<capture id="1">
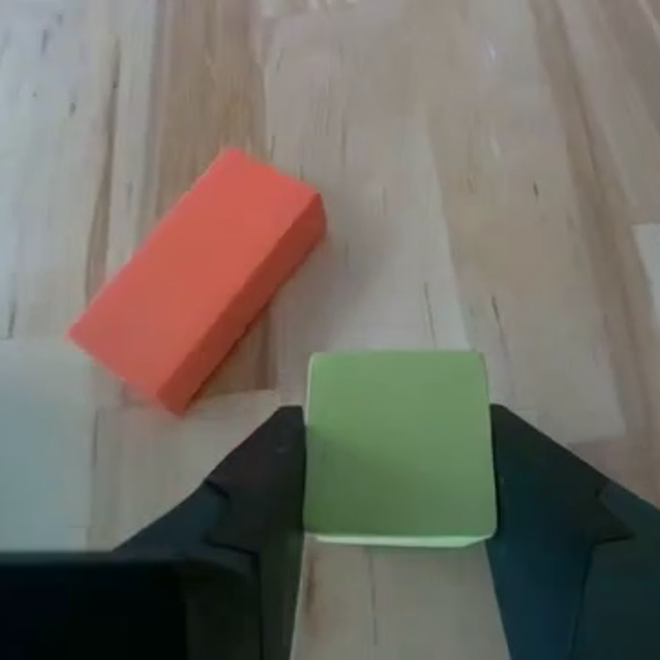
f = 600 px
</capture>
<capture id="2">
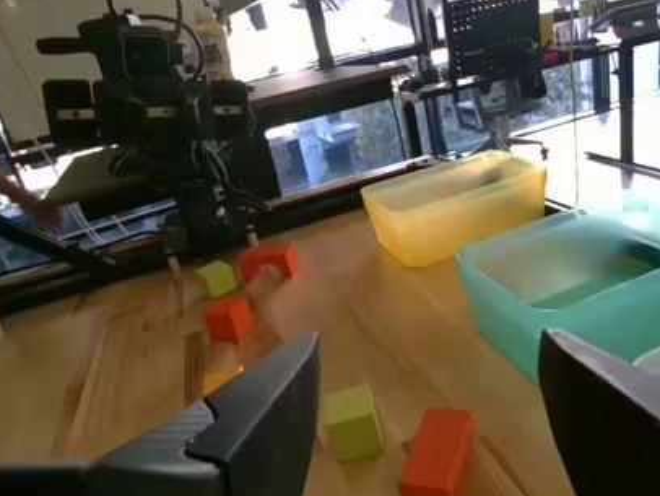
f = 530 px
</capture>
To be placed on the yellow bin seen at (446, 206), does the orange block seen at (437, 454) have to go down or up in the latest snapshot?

up

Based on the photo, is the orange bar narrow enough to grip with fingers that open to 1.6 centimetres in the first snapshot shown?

no

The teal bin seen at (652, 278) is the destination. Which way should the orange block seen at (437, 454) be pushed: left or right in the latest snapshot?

right

